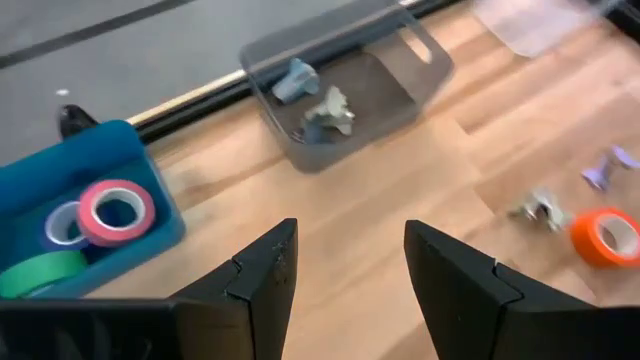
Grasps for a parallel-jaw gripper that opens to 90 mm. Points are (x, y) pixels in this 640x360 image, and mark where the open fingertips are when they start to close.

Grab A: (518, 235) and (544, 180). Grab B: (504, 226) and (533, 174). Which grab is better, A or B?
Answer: A

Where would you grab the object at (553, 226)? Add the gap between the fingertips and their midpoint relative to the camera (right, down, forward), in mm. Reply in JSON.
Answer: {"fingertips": [[522, 187], [558, 240]], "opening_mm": 67, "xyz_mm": [246, 35, 363]}

